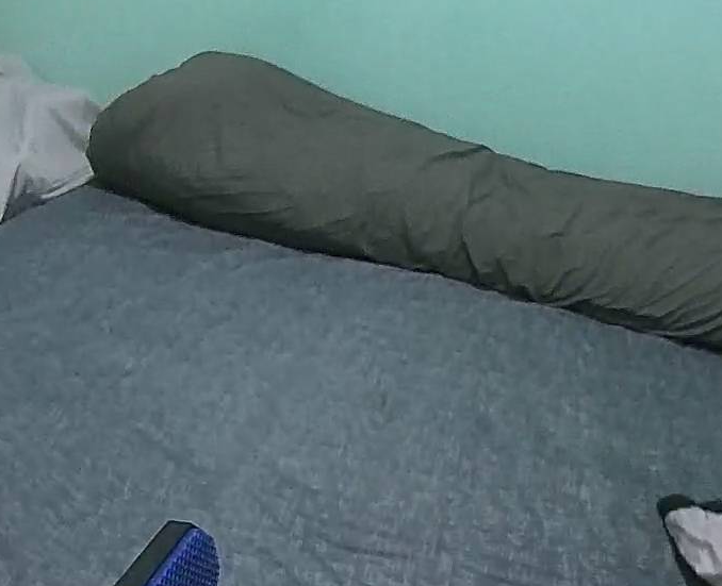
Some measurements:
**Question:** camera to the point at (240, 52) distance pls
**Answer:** 1.313 m

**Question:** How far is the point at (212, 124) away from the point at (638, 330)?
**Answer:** 0.804 m

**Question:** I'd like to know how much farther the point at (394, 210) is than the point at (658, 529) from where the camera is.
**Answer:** 0.420 m

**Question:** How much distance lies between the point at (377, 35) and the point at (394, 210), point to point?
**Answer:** 0.426 m

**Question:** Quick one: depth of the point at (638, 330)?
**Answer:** 1.025 m

